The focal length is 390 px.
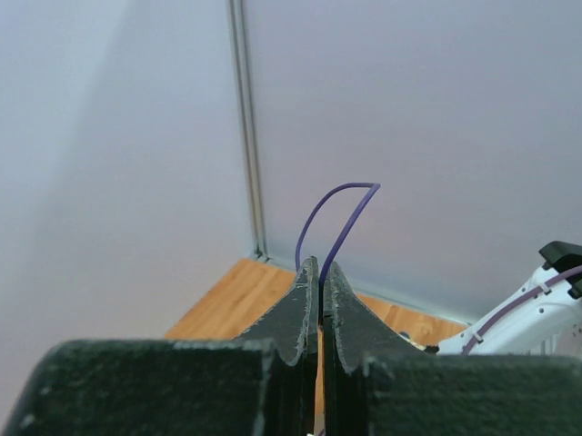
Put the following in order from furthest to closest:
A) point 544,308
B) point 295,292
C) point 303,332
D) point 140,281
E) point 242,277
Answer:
point 242,277
point 140,281
point 544,308
point 295,292
point 303,332

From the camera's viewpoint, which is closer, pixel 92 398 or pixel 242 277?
pixel 92 398

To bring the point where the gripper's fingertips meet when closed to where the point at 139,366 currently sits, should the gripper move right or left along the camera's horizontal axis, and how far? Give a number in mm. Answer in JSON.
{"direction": "left", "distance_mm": 24}

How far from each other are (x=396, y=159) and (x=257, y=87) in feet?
1.20

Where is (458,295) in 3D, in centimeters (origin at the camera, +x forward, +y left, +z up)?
(95.6, -42.4, -19.6)

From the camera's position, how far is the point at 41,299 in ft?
2.12

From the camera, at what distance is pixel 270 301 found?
3.261 feet

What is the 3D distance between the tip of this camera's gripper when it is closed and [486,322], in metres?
0.40

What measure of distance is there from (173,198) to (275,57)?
0.38 meters

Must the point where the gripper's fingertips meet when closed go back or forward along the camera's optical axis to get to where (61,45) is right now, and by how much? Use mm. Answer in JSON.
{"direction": "forward", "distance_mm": 436}

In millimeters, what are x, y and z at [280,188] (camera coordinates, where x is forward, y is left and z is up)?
(1060, 25, 79)

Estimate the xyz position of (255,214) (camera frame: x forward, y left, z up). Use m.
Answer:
(1.133, 0.096, 0.009)

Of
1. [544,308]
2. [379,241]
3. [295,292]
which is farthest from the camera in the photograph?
[379,241]

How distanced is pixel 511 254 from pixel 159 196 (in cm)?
76.4

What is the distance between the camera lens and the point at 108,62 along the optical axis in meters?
0.65

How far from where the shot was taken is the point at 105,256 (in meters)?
0.73

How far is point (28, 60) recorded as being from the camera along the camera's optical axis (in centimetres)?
55.2

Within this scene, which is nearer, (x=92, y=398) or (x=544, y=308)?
(x=92, y=398)

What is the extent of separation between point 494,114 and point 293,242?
0.63m

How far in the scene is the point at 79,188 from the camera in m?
0.66

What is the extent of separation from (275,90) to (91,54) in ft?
1.32

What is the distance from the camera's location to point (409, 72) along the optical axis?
29.63 inches

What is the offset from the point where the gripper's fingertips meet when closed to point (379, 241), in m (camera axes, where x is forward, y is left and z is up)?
(0.841, -0.216, -0.040)

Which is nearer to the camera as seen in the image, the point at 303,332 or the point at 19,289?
the point at 303,332

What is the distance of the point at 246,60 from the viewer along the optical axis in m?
0.91

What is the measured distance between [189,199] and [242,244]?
0.28m

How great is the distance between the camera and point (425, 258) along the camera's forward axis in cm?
94.9
